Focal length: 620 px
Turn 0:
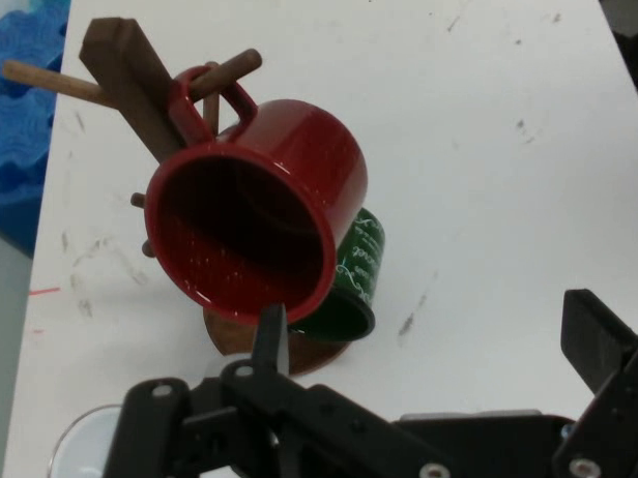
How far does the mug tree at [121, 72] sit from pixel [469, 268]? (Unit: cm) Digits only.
34.6
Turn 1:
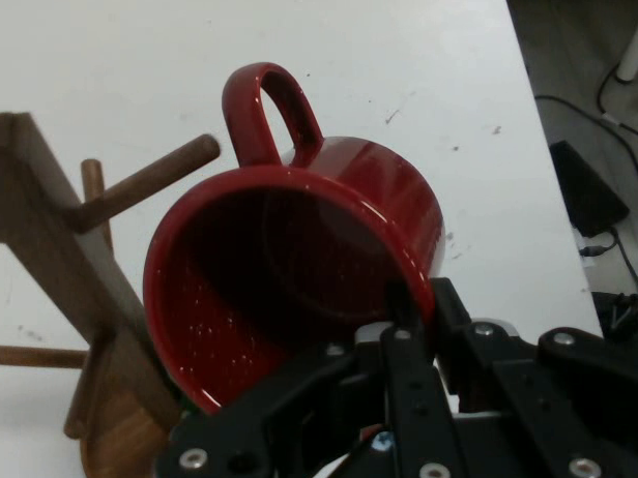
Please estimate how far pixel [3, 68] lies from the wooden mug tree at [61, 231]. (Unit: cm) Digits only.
50.3
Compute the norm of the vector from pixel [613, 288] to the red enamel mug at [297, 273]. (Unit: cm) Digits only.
106.4
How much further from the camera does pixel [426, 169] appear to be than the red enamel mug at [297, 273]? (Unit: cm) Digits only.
32.2
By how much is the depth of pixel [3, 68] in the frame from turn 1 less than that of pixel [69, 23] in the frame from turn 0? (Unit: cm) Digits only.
12.6
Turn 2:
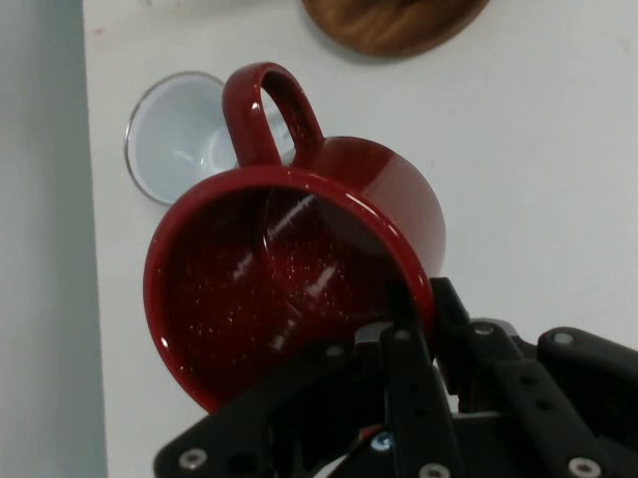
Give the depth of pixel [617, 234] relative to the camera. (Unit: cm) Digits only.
36.2
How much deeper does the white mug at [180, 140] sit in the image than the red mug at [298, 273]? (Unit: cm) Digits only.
16.7
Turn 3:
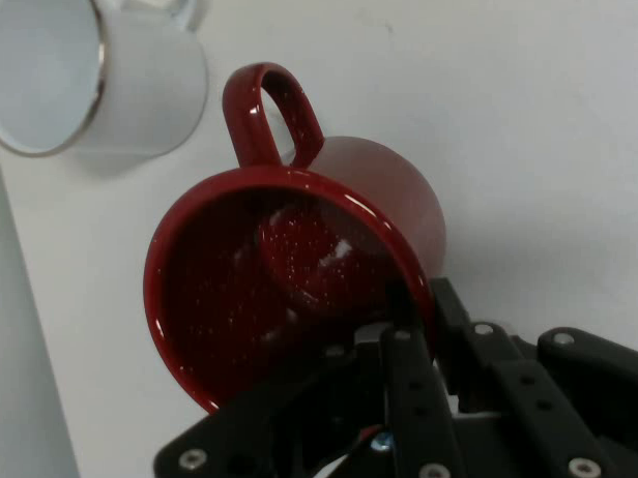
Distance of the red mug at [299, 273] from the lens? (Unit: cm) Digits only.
24.8
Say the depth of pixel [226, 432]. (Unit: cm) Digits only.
11.6
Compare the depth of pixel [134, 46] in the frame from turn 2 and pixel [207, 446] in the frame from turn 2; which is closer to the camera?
pixel [207, 446] in the frame from turn 2
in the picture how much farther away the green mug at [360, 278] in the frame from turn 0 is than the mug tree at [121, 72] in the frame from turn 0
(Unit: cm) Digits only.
15.0
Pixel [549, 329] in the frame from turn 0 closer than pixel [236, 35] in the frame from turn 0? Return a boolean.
True
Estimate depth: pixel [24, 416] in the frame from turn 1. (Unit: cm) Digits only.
45.2
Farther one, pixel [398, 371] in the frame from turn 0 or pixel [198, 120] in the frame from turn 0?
pixel [398, 371] in the frame from turn 0
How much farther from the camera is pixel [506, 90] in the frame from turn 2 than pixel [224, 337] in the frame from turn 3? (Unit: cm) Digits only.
16.7
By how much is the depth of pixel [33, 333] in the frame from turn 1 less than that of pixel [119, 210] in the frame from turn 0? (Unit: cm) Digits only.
13.4
